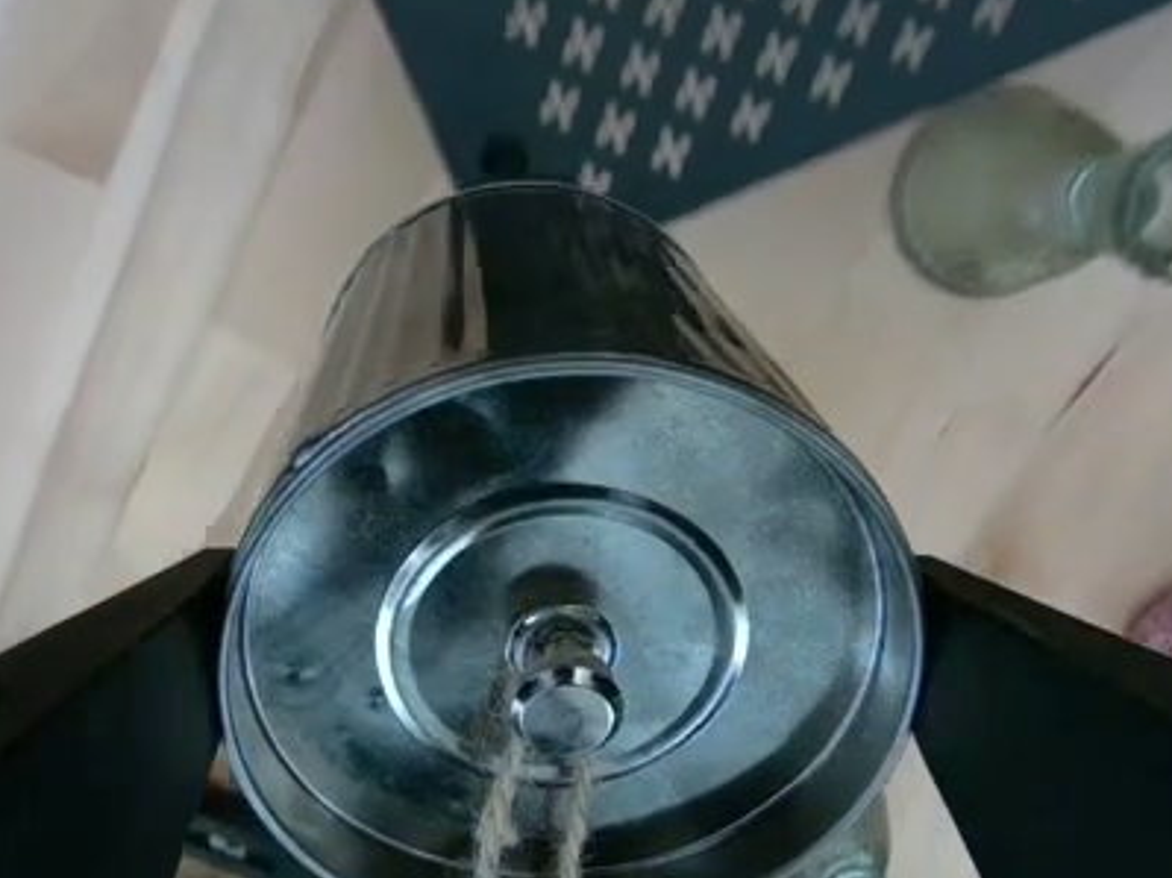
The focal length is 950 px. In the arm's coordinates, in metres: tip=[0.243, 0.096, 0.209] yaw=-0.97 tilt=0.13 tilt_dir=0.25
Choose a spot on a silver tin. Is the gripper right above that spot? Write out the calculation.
Silver tin: at (559, 659)
Where the gripper would land: (560, 595)
Error right in the picture ~ -0.001 m
Error up in the picture ~ 0.000 m
Picture right, in the arm's axes = (cos(yaw), sin(yaw)) = (cos(-0.97), sin(-0.97)) = (0.565, -0.825)
Picture up, in the arm's axes = (-sin(yaw), cos(yaw)) = (0.825, 0.565)
Move = error right * picture right + error up * picture up = -0.001 * (0.565, -0.825) + 0.000 * (0.825, 0.565) = (-0.001, 0.001) m
Target = tip + move = (0.243, 0.096) + (-0.001, 0.001) = (0.242, 0.097) m
Length of the move = sqrt((-0.001)**2 + 0.001**2) = 0.001 m
Lined up (within 0.02 m)? 0.001 < 0.02, so yes
